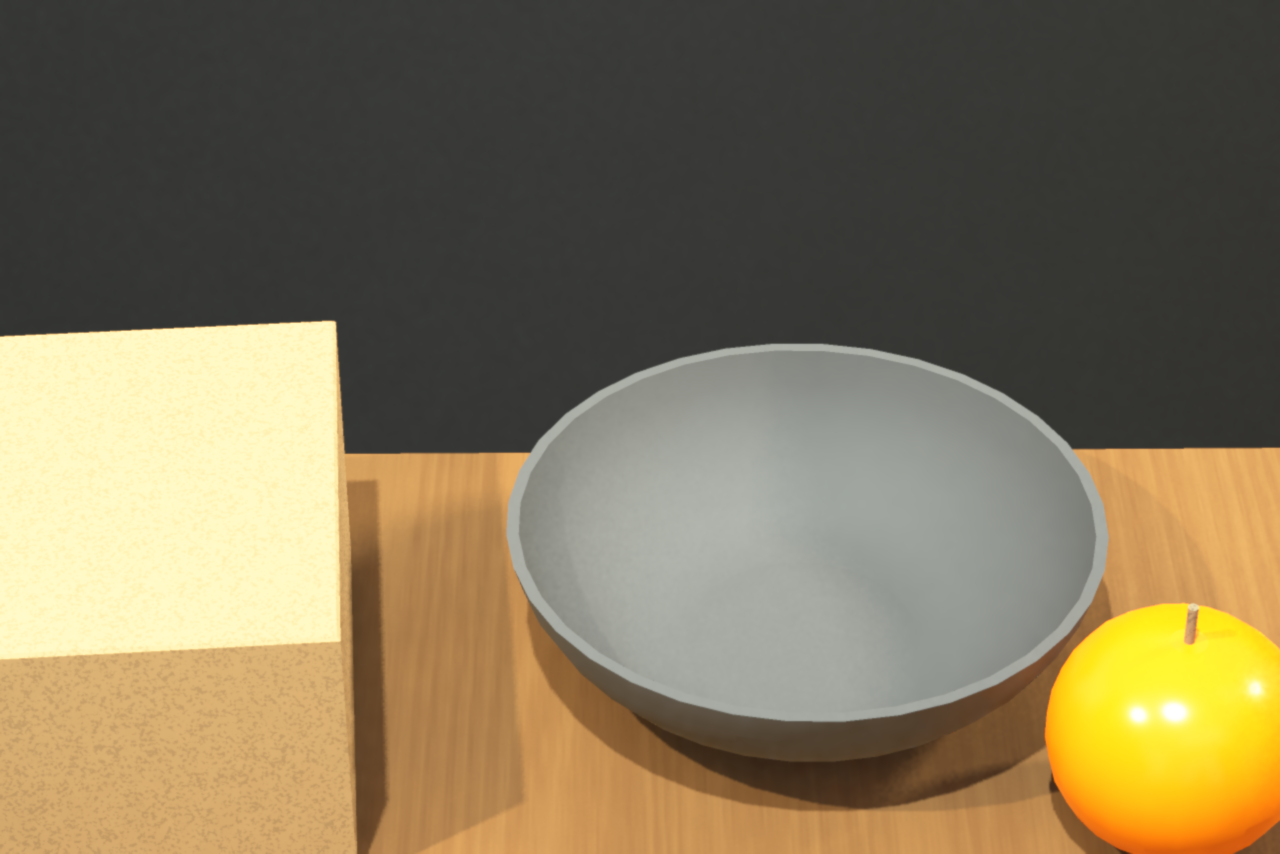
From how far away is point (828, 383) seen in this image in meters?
0.890

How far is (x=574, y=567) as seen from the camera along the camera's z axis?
33.59 inches

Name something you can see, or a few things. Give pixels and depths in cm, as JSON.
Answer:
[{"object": "bowl", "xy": [806, 548], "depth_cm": 88.1}]

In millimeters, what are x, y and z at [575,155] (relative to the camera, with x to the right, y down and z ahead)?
(-22, -94, 1178)

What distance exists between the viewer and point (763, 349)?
0.887 metres

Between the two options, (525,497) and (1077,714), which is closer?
(1077,714)

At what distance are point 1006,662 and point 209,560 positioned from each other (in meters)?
0.199

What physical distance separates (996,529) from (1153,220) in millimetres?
355

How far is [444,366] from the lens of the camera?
1.232 m

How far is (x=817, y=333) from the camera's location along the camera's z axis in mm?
1225

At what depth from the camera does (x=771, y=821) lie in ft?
2.647

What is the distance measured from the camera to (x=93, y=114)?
116.6cm

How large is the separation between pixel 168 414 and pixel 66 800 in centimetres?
9.8

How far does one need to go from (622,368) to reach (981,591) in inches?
15.34

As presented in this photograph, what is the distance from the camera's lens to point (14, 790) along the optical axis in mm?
766

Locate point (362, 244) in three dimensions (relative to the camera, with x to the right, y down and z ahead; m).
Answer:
(-0.098, -0.064, 1.200)
